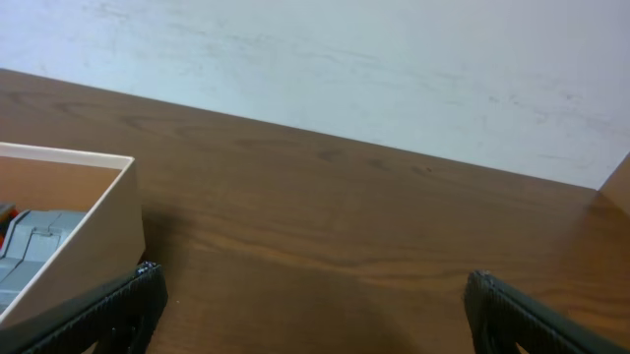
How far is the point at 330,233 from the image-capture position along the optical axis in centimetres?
37.6

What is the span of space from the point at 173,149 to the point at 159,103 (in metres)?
0.185

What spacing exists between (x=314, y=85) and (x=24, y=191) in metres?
0.434

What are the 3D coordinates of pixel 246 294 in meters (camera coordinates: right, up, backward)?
(-0.059, -0.106, -0.285)

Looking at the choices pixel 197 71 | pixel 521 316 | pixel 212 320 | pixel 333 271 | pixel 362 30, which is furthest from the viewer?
pixel 197 71

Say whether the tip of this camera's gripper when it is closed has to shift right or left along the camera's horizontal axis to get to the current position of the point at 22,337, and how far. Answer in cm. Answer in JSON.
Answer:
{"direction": "left", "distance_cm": 5.3}

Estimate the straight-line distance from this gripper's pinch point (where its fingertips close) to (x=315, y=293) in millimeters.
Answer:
218

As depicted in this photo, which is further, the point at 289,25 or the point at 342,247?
the point at 289,25

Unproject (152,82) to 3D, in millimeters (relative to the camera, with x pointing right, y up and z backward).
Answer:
(-301, 176, -597)

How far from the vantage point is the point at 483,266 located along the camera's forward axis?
0.374m

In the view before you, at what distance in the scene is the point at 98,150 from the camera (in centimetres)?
43.3

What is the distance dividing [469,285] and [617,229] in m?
0.614

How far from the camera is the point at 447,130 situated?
597 millimetres

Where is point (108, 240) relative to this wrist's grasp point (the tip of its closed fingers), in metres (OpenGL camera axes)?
(-0.143, -0.011, -0.129)

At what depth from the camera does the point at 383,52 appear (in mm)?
538

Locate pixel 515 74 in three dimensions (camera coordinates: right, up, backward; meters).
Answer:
(0.345, 0.172, -0.538)

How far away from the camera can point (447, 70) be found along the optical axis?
0.544 metres

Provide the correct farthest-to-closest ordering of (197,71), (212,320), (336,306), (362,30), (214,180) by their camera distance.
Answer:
(197,71)
(362,30)
(214,180)
(336,306)
(212,320)

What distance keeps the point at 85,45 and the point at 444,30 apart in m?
0.629

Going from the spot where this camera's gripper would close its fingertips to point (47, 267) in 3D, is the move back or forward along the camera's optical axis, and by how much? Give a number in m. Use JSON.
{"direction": "forward", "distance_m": 0.069}

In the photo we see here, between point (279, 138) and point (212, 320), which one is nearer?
point (212, 320)

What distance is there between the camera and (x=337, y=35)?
0.531 meters

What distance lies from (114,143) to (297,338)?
383 millimetres

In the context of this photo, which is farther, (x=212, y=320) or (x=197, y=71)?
(x=197, y=71)

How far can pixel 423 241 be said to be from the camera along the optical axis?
39.5 centimetres

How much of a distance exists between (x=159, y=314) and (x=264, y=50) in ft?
1.727

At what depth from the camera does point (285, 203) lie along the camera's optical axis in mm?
412
